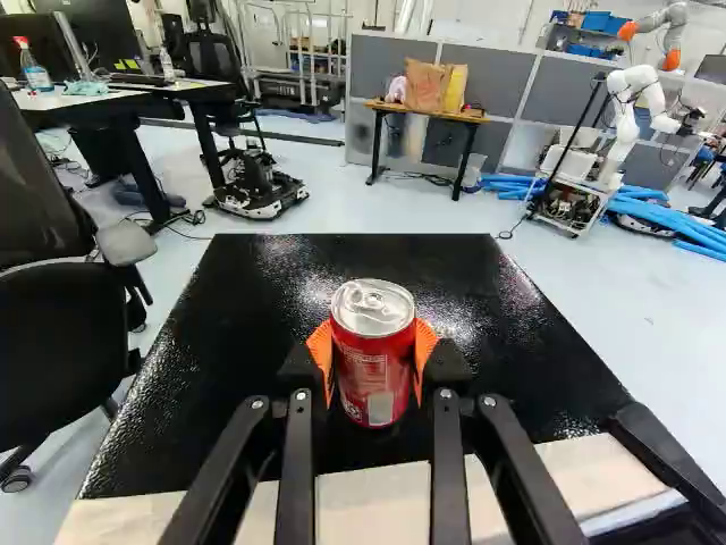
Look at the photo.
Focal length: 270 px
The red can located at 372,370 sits 17 cm from the camera.
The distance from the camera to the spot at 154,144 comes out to 316 cm.
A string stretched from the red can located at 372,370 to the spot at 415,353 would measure 3 cm.
